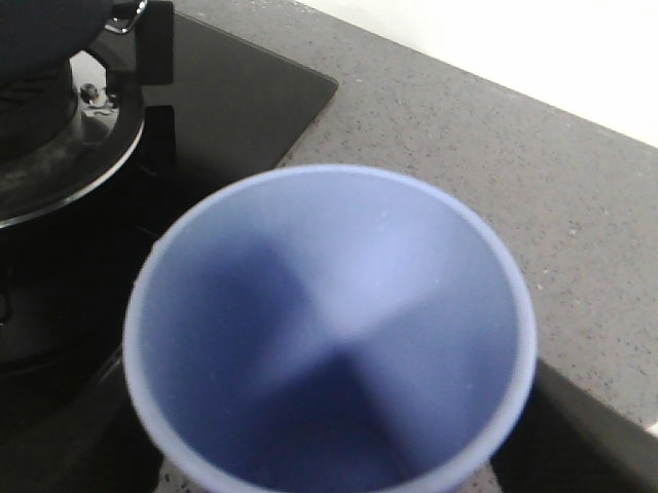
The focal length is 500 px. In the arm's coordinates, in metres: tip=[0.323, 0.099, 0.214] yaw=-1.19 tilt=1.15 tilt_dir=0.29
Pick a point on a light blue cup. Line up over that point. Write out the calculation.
Light blue cup: pixel (330, 338)
Spot straight below the gripper: (298, 475)
Offset right in the picture ≈ 0.004 m
Offset up in the picture ≈ 0.022 m
Picture right, in the arm's axes = (cos(yaw), sin(yaw)) = (cos(-1.19), sin(-1.19)) = (0.372, -0.928)
Picture up, in the arm's axes = (-sin(yaw), cos(yaw)) = (0.928, 0.372)
Move = offset right × picture right + offset up × picture up = 0.004 × (0.372, -0.928) + 0.022 × (0.928, 0.372) = (0.022, 0.004) m
New position = tip + move = (0.323, 0.099) + (0.022, 0.004) = (0.345, 0.103) m
Length of the move = √(0.022² + 0.004²) = 0.022 m
Lined up before the move (within 0.02 m)? 0.022 ≥ 0.02, so no
